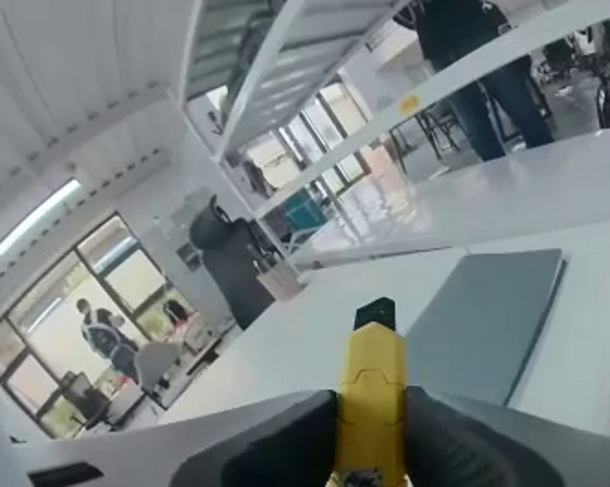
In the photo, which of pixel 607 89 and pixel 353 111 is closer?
pixel 607 89

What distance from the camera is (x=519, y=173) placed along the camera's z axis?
86.9 cm

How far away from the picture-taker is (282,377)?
50.4cm

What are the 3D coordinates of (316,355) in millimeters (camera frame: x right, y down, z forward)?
(17, 203, 488)

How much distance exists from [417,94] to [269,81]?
833mm

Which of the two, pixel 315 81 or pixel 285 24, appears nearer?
pixel 285 24

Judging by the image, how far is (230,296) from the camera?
5.017 feet

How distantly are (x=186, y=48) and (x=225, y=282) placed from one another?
1244 mm

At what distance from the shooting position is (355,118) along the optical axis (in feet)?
25.536

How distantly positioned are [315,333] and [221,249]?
0.968 meters

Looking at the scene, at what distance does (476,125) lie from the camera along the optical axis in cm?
127.6

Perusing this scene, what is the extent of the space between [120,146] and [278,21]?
4265 mm

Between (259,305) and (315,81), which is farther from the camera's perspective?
(315,81)

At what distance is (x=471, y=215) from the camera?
826 mm

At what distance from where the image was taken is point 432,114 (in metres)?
3.725

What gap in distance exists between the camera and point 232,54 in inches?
63.58

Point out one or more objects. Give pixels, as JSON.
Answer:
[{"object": "yellow utility knife", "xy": [368, 412]}]

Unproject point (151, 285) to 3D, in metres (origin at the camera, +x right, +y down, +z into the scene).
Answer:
(-2.960, 0.770, 5.218)
